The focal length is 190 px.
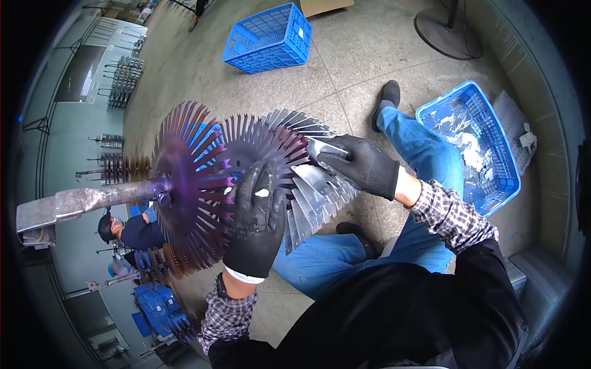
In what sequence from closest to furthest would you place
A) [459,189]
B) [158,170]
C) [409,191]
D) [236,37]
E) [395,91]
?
1. [158,170]
2. [409,191]
3. [459,189]
4. [395,91]
5. [236,37]

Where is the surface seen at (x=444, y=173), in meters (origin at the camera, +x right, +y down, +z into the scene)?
(0.343, -0.035, 0.370)

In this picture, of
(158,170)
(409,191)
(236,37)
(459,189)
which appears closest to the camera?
(158,170)

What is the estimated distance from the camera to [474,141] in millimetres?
510

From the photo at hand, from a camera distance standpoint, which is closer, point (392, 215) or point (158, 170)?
point (158, 170)

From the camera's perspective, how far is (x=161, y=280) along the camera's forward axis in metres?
0.686

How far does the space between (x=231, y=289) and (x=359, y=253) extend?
0.597 metres

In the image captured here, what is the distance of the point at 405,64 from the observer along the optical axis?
26.65 inches

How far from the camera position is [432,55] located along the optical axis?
1.924 feet

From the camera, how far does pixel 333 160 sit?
0.995ft

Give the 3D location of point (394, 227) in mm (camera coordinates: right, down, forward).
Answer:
(434, 193, 825)

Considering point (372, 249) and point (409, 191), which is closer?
point (409, 191)

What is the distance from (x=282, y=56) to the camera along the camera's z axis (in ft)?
2.686

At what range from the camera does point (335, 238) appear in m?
0.753

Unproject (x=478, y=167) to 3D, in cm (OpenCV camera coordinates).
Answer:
(74.2, -8.5, 54.1)

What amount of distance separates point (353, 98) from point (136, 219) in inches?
61.28

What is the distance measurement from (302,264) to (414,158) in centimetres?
49.4

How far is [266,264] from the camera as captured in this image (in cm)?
25.8

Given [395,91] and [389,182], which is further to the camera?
[395,91]

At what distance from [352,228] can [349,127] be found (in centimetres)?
50.7

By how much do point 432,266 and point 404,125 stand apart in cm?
46.2

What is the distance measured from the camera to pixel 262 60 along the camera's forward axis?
0.867 meters

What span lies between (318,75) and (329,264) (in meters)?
0.916
